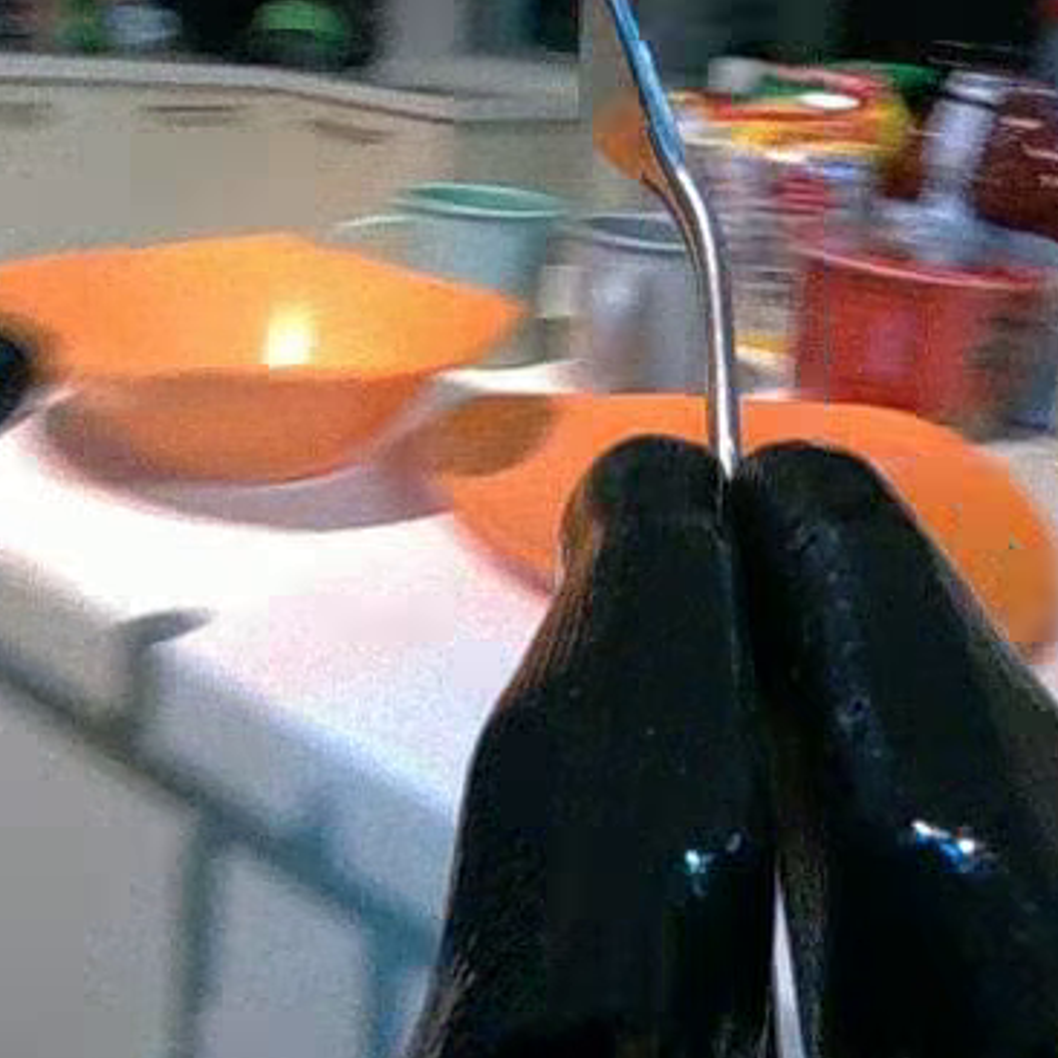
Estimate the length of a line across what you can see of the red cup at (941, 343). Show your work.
True size: about 11.0 cm
Edge pixels: (799, 322), (1034, 358)
Size in the image = sqrt((1034 - 799)^2 + (358 - 322)^2) = 238 px
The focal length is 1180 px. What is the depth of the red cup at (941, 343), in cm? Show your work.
Depth = focal length * true size / size in the image = 1180 * 11.0 / 238 = 54.5 cm
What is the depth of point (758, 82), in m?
0.72
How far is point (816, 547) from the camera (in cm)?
7.6
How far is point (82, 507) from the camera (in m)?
0.37
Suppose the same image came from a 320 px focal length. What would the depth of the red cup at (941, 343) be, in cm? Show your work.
Depth = focal length * true size / size in the image = 320 * 11.0 / 238 = 14.8 cm
